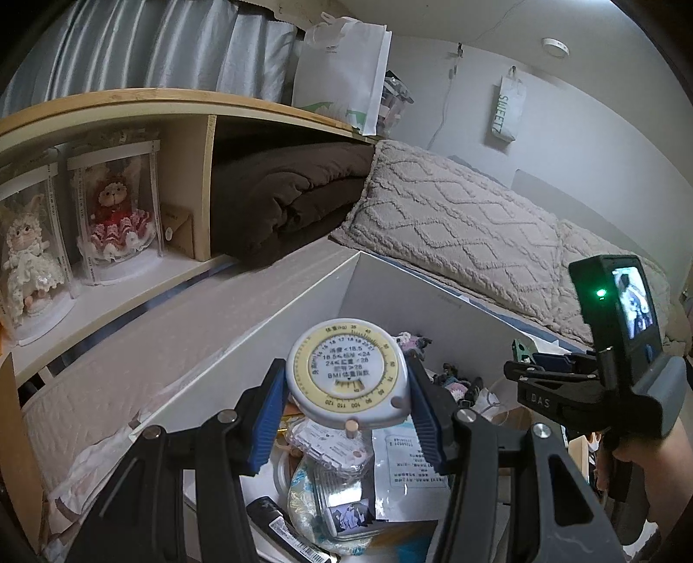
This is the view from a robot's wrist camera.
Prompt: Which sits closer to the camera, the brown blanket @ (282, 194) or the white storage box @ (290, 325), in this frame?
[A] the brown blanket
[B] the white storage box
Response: B

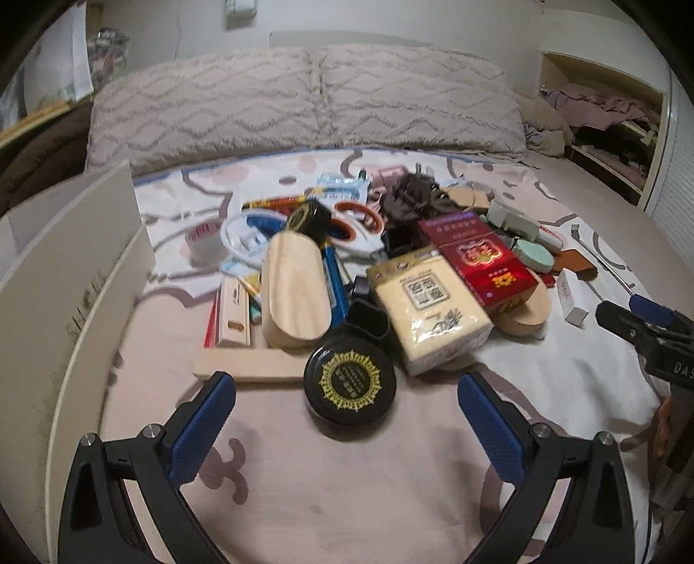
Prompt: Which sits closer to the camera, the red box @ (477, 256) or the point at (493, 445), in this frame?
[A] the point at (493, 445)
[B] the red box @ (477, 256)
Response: A

